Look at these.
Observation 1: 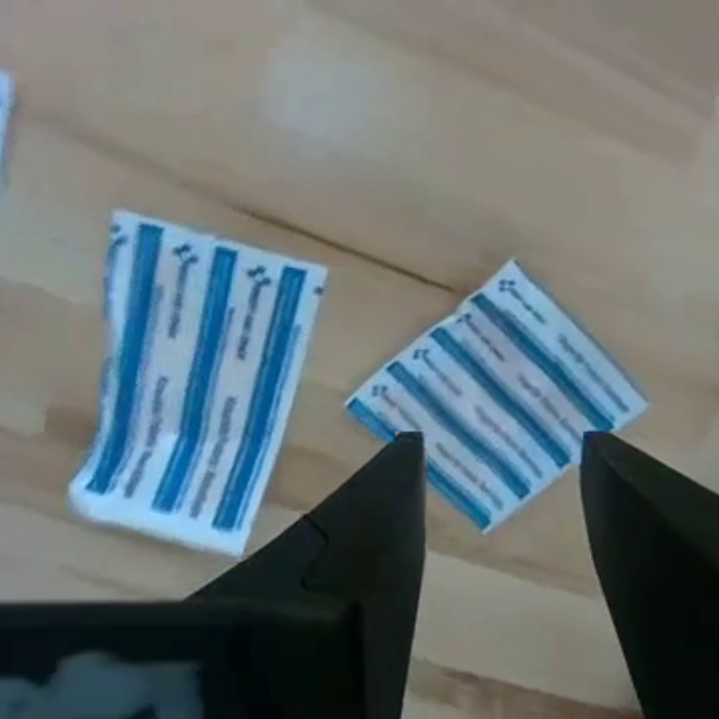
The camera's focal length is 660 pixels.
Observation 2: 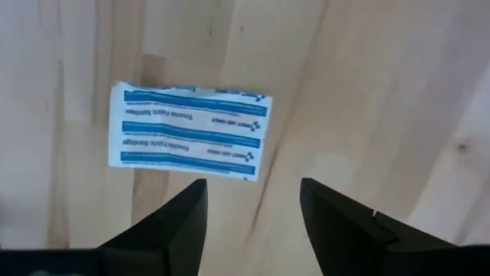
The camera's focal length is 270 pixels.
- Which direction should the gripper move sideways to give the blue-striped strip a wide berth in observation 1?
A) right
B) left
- A
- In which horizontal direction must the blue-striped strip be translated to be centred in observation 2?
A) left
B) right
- B
